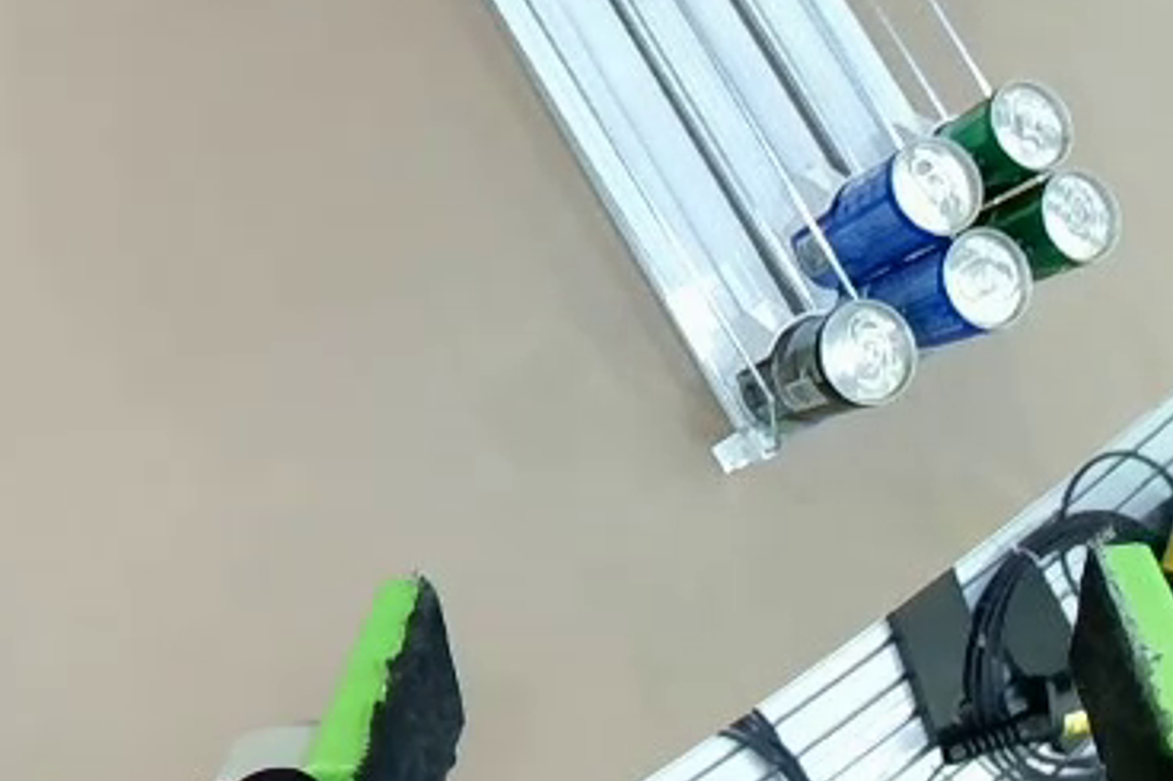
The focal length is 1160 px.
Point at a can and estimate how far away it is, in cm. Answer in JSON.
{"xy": [910, 205], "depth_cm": 56.4}
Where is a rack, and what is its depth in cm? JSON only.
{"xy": [718, 87], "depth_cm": 70.0}
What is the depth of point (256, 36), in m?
0.626
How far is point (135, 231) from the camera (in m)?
0.583
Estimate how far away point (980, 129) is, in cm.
59.9
